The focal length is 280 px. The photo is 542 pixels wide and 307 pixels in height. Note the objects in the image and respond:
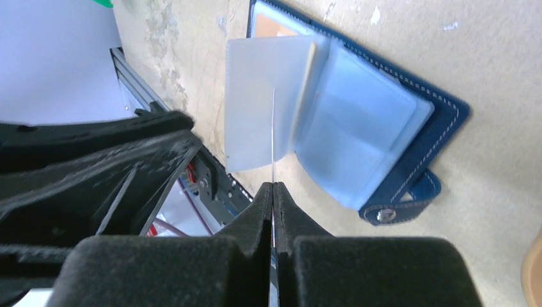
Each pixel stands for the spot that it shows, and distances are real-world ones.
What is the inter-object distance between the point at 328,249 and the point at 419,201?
0.133 metres

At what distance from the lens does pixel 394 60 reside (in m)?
0.144

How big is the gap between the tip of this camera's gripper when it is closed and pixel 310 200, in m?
0.107

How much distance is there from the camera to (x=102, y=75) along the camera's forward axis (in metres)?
0.580

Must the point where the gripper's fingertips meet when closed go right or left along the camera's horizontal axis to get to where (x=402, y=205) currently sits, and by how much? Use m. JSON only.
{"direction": "right", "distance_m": 0.067}

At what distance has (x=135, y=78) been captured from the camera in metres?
0.522

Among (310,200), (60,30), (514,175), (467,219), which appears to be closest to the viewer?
(514,175)

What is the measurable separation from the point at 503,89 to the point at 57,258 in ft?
0.701

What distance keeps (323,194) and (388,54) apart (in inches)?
4.90

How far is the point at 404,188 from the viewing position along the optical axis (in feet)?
0.537

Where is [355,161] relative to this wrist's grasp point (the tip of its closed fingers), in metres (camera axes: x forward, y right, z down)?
(0.028, 0.052, -0.013)

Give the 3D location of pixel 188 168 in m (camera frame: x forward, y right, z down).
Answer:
(0.436, -0.138, 0.016)

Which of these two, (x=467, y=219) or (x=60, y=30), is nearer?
(x=467, y=219)

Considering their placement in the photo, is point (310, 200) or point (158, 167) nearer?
point (158, 167)

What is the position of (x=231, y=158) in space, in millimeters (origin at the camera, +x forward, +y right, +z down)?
(189, -31, 0)

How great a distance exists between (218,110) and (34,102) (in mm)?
453

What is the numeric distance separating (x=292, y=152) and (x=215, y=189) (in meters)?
0.212

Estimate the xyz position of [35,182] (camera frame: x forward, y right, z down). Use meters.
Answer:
(0.119, -0.105, 0.011)

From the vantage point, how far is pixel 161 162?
148 mm

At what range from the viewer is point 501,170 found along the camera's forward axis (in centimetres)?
12.6

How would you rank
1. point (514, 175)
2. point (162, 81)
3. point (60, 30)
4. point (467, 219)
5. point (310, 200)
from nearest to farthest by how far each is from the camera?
point (514, 175) → point (467, 219) → point (310, 200) → point (162, 81) → point (60, 30)

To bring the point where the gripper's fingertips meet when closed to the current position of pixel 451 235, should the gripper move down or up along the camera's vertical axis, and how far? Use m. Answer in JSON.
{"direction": "down", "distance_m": 0.029}

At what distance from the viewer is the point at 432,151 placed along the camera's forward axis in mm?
142

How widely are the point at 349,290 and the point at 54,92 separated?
0.691 m

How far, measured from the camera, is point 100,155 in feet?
0.438

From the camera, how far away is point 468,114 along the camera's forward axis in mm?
127

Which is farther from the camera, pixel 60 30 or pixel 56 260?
pixel 60 30
